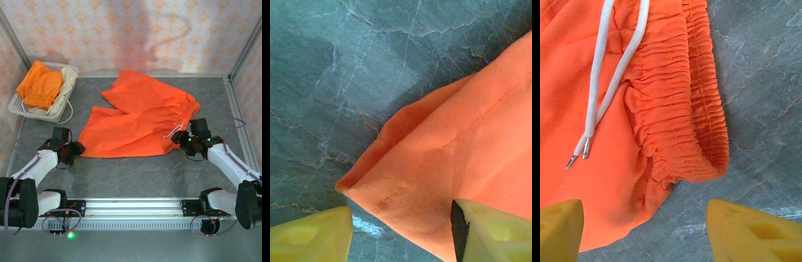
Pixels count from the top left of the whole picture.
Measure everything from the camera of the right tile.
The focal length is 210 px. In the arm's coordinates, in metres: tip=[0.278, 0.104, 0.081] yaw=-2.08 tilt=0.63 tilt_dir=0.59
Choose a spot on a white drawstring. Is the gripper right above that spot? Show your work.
White drawstring: at (615, 82)
Where the gripper would land: (677, 181)
Gap right in the image ≈ -0.039 m
Gap up in the image ≈ 0.056 m
Image right, in the arm's axes = (cos(yaw), sin(yaw)) = (cos(-2.08), sin(-2.08)) = (-0.487, -0.873)
Image up, in the arm's axes = (-sin(yaw), cos(yaw)) = (0.873, -0.487)
Move = gap right × image right + gap up × image up = -0.039 × (-0.487, -0.873) + 0.056 × (0.873, -0.487) = (0.068, 0.007) m
New position = tip + move = (0.278, 0.104) + (0.068, 0.007) = (0.346, 0.111) m
Distance to move = √(0.068² + 0.007²) = 0.068 m
Lined up (within 0.02 m)? 0.068 ≥ 0.02, so no
